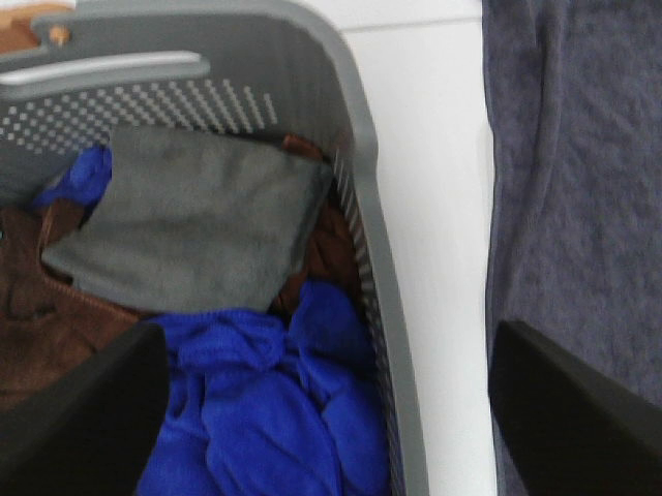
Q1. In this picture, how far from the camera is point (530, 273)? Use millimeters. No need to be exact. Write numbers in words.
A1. Four hundred millimetres

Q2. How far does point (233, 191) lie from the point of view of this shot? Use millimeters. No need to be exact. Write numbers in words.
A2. Three hundred fifty-six millimetres

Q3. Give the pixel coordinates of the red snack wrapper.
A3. Not in the image

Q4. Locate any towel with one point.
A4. (580, 175)

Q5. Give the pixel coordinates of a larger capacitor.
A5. Not in the image

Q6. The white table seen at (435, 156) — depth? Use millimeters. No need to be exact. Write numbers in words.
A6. Four hundred fourteen millimetres

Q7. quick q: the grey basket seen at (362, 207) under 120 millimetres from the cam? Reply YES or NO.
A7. NO

